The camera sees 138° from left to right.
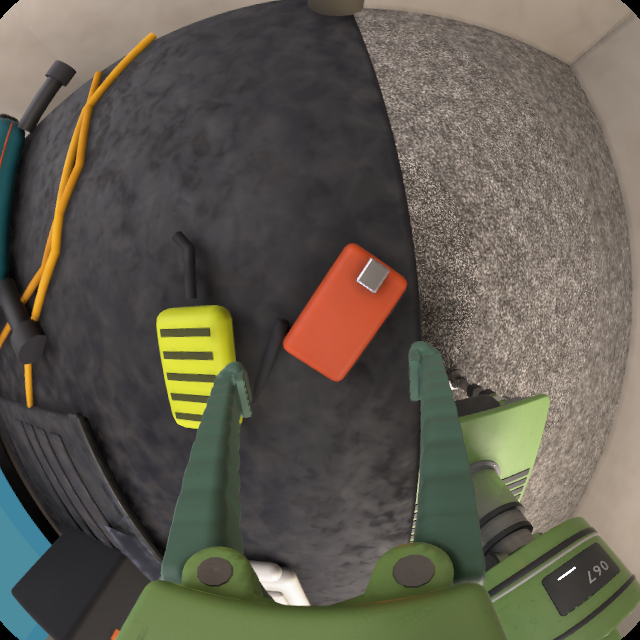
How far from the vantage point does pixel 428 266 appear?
101.2cm

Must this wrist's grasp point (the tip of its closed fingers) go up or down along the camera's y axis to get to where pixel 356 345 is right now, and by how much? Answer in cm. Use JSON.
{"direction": "up", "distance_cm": 2.1}

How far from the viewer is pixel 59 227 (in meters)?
0.296

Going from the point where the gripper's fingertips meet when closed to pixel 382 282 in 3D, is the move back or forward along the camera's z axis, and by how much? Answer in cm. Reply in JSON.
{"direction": "forward", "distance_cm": 3.3}

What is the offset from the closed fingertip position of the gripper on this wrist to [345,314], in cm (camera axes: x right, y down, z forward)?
(1.9, -5.4, 4.6)

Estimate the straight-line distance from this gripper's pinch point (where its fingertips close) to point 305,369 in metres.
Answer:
0.097

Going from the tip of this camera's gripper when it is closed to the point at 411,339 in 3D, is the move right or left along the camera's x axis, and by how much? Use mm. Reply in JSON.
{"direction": "right", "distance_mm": 105}

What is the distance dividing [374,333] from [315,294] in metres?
0.076

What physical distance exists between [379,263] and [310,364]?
0.130m

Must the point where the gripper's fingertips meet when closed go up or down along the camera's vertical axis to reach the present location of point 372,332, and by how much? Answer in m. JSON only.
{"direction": "up", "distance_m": 0.035}

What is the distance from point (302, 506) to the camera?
357mm

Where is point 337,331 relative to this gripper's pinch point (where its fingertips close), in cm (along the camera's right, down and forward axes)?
(1.1, -3.6, 4.9)

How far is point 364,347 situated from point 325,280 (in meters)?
0.083

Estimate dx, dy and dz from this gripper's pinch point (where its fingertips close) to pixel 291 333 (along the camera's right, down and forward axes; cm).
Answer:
(-3.8, -3.3, 5.4)

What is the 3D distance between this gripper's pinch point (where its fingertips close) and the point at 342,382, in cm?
10.0

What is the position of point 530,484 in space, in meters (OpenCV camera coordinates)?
(1.461, 1.141, 1.168)

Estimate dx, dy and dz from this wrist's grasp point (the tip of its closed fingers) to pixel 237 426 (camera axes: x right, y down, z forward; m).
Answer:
(-0.062, 0.022, -0.070)

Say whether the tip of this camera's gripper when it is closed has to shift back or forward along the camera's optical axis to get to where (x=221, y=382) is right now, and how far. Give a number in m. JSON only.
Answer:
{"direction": "back", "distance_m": 0.035}

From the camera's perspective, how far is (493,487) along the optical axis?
0.478 metres

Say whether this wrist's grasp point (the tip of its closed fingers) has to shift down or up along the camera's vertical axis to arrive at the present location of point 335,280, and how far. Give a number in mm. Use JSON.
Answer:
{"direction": "up", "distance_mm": 89}
